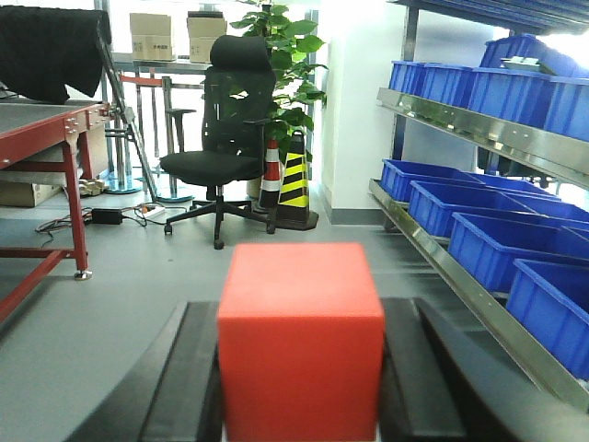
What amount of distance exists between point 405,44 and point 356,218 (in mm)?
1133

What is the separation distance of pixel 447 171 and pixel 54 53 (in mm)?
2141

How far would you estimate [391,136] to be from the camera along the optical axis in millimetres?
2879

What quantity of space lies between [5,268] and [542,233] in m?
2.462

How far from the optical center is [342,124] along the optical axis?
113.46 inches

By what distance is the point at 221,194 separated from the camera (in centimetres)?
286.8

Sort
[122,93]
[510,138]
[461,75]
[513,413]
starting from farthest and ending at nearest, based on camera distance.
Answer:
[122,93] > [461,75] > [510,138] > [513,413]

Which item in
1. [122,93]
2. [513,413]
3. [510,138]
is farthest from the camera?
[122,93]

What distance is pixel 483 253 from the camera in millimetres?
1530

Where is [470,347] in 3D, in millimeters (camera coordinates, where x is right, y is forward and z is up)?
(35, 90, -28)

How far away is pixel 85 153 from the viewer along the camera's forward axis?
228.9 centimetres

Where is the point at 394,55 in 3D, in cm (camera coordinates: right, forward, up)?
(59.3, 272.9, 89.3)

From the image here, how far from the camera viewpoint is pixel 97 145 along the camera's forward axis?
7.905 ft

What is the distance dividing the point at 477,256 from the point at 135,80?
2.683 metres

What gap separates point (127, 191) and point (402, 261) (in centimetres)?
222.6

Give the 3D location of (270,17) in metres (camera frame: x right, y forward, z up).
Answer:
(-0.169, 3.111, 1.282)

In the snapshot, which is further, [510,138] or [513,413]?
[510,138]

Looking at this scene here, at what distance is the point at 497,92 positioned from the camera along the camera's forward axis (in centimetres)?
170.9

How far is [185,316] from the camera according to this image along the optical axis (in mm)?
105

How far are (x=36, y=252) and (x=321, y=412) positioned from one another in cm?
250.8

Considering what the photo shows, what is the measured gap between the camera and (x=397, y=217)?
2.307 metres

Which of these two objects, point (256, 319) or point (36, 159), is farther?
point (36, 159)

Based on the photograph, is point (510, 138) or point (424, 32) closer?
point (510, 138)
